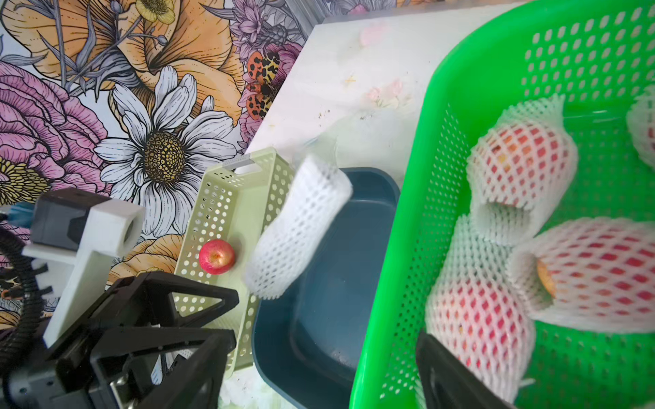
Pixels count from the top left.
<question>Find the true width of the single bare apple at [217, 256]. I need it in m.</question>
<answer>The single bare apple at [217, 256]: about 0.062 metres.</answer>
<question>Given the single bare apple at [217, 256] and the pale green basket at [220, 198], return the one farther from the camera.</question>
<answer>It would be the pale green basket.</answer>
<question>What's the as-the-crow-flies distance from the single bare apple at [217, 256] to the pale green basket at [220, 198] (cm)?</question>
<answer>approx 12.5 centimetres</answer>
